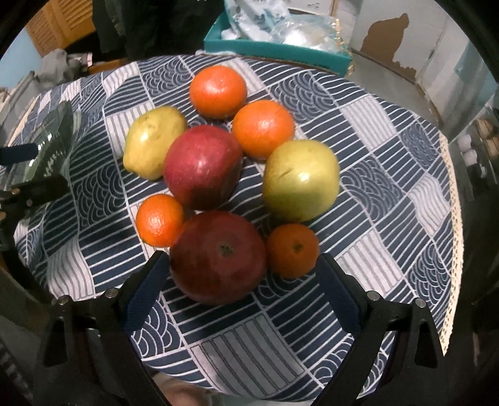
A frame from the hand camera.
(1) Keeping the red apple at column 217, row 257 where it is, which way must the yellow-green fruit at column 302, row 171 be moved to reach it, right or left?
Solution: left
(2) Looking at this image, is the red apple narrow enough for a gripper whose fingers open to 8.5 cm? (Y/N)
Solution: Y
(3) quick one: in the image, would the red apple go down or up to get to the yellow-green fruit at column 302, row 171?
Solution: up
(4) Taking the yellow-green fruit at column 302, row 171 as the fixed target, in which direction, right or left, must the cloth at column 392, row 226 travel within the frame?
Solution: left
(5) The red apple is staying where it is; to get the cloth at column 392, row 226 there, must it go farther from the camera or closer to it?
Solution: closer
